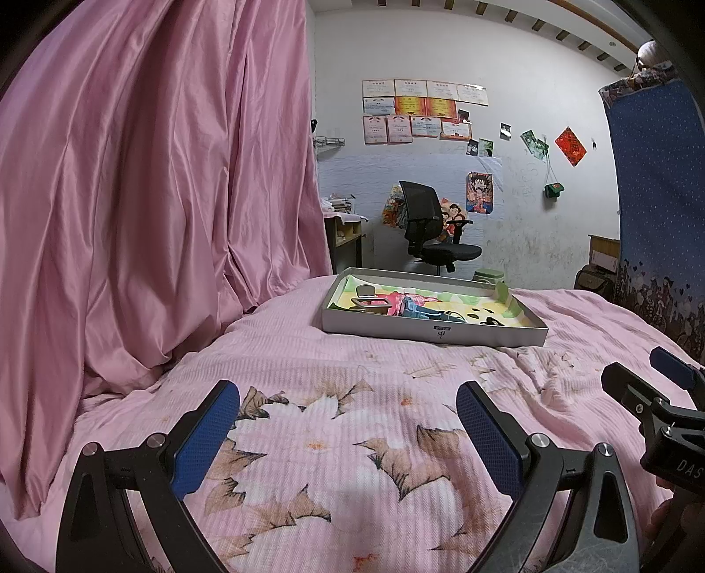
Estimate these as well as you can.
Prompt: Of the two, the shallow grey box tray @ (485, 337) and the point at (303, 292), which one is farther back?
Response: My answer is the point at (303, 292).

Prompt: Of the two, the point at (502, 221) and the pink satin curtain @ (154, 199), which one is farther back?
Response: My answer is the point at (502, 221).

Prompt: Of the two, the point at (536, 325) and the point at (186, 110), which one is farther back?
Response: My answer is the point at (186, 110).

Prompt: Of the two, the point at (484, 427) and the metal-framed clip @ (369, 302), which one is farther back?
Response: My answer is the metal-framed clip @ (369, 302).

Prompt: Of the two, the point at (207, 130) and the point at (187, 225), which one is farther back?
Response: My answer is the point at (207, 130).

